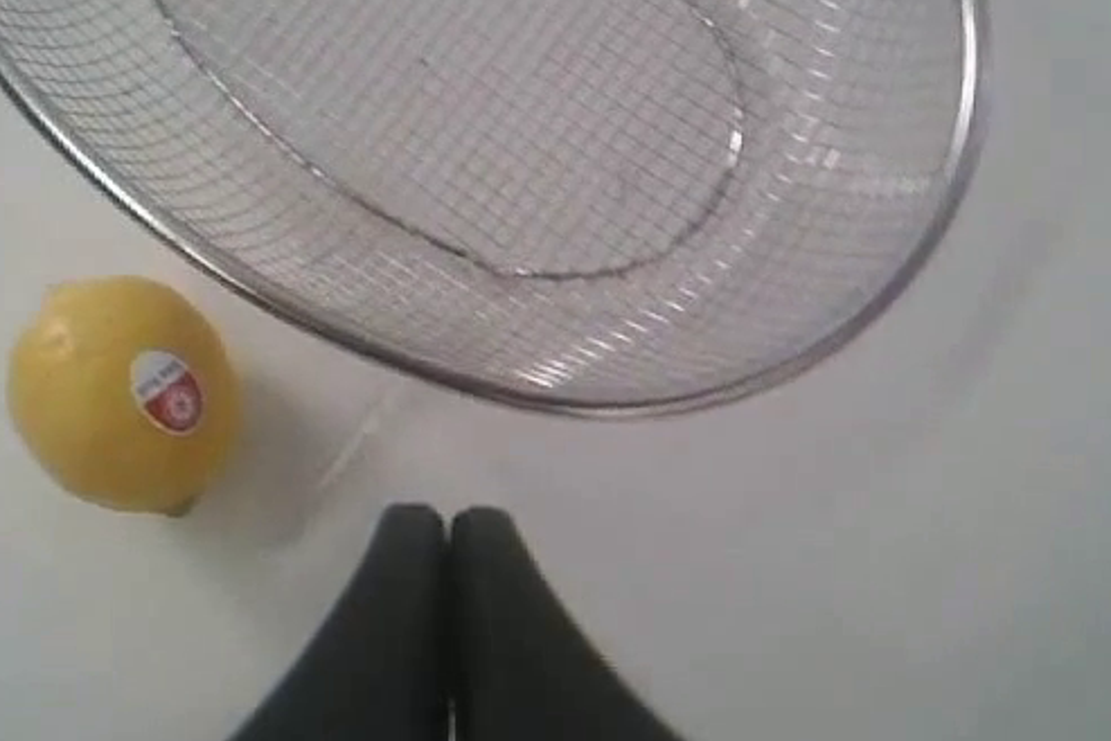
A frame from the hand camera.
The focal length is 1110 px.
the lemon grip opening: 6 centimeters.
